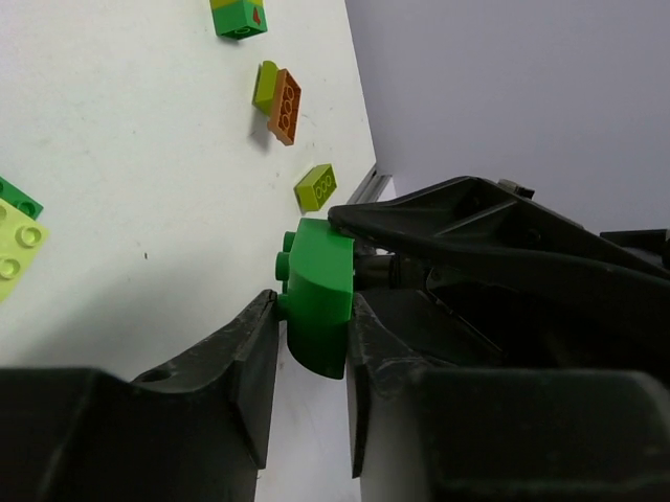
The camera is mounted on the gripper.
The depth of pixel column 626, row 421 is 3.1 cm.
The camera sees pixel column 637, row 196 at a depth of 67.7 cm.
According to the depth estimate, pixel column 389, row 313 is 16.9 cm from the camera.
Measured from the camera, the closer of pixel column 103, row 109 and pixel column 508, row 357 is pixel column 508, row 357.
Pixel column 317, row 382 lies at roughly 49.5 cm from the camera.
